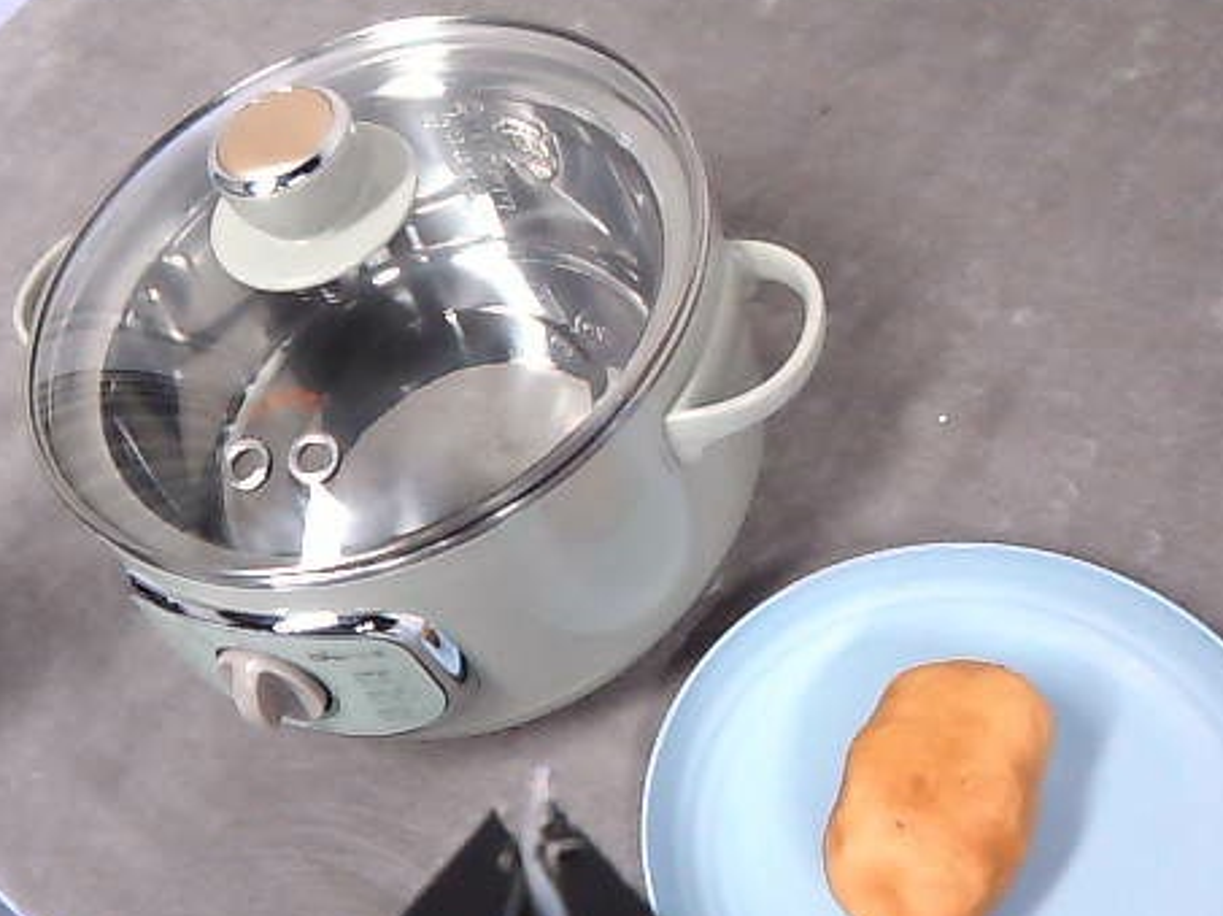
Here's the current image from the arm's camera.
**Question:** Suppose the wrist-camera picture is spun 180 degrees. Of the potato or the lid, which ends up closer to the image's top?
**Answer:** the potato

**Question:** After a quarter turn to the right, which edge would the lid be closer to, the bottom or top?
**Answer:** top

**Question:** If you convert top-origin pixel y to y-up coordinates using y' = height - y, which has the smaller y', the lid or the potato?
**Answer:** the potato

**Question:** If the two objects switched spots, which would shift right in the camera's view, the lid or the potato?
**Answer:** the lid

**Question:** To tow the potato further from the centre of the photo, which side of it should the rope be tied to, left or right?
**Answer:** right

**Question:** If the lid gets picked up only if it is not farther from the camera than the potato, does the lid get picked up?
**Answer:** no

